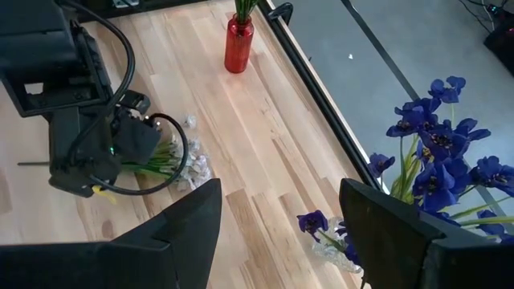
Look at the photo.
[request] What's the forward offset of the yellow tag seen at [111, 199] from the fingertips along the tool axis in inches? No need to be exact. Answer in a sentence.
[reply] It's 11 inches.
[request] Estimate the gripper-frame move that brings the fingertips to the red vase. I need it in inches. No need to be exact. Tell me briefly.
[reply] Estimate: 2 inches left, 3 inches up and 17 inches forward.
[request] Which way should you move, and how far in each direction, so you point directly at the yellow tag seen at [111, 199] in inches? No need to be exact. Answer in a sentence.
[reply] That's 11 inches left and 7 inches down.
